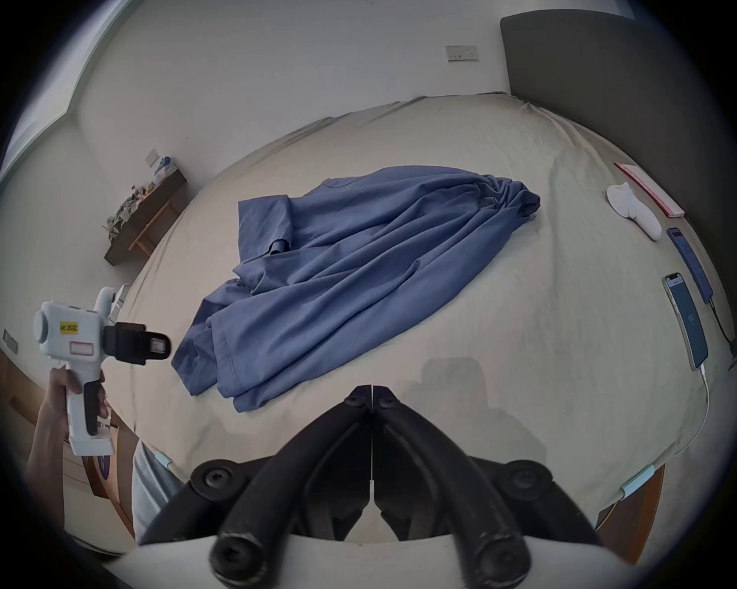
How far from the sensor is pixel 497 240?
0.22 meters

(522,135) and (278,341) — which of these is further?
(522,135)

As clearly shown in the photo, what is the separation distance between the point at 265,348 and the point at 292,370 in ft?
0.13

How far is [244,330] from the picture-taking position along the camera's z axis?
8.98 inches

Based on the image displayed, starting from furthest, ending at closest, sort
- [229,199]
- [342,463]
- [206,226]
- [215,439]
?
[229,199], [206,226], [215,439], [342,463]

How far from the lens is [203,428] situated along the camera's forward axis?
7.94 inches

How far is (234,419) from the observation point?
200 mm

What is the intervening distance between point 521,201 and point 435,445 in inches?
11.53

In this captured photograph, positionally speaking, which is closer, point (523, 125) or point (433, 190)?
point (433, 190)

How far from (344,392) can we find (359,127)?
0.88m

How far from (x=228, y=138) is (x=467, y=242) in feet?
5.36

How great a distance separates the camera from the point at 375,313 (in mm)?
220

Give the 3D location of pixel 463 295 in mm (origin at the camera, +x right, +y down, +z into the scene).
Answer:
(96, 1, 212)

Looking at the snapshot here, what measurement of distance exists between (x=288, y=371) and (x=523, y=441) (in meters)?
0.23

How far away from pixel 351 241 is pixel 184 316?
0.37 metres

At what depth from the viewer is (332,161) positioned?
52.6 cm

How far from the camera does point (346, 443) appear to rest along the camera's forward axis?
71 millimetres

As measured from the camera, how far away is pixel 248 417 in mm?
199

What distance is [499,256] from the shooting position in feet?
0.74

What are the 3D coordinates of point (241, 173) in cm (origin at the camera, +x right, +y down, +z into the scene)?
(-61.2, -58.0, 85.6)

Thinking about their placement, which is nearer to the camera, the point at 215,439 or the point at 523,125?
the point at 215,439

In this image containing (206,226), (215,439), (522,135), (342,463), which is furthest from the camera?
(206,226)

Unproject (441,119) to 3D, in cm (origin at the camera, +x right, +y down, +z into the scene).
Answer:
(23.5, -56.9, 55.1)
